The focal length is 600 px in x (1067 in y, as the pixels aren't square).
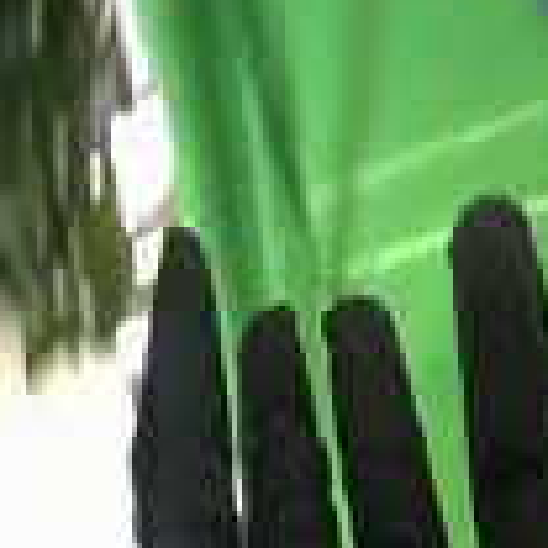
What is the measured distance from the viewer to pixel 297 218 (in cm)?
140.6

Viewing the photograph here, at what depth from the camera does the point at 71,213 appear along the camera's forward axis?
275.8 cm

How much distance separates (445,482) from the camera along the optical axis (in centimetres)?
146.5

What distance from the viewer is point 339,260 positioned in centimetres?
141.4

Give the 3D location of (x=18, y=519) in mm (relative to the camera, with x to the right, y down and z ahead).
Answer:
(-1113, 618, 2791)

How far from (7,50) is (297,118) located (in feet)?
5.576

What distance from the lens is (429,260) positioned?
1362 mm

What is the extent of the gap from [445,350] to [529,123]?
1.161ft

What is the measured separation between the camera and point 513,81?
1.236 metres

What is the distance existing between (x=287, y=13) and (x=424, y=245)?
1.370ft

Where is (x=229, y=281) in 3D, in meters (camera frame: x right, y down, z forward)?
(-0.098, 0.013, 1.424)

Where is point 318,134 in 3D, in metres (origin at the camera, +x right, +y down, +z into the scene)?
(0.105, -0.174, 1.365)

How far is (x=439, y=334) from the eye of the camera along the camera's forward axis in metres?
1.391

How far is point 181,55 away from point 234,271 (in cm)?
28.6

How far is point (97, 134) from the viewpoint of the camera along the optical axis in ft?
8.934

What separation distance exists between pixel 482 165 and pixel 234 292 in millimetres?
590

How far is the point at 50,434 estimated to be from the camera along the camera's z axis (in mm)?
2946

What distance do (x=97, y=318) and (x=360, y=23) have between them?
6.095ft
